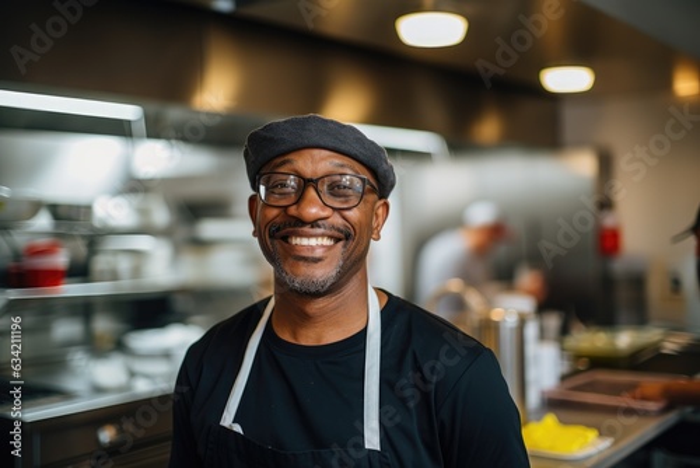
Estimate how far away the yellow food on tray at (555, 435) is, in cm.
217.2
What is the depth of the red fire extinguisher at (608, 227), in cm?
470.7
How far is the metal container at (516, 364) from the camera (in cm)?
243.0
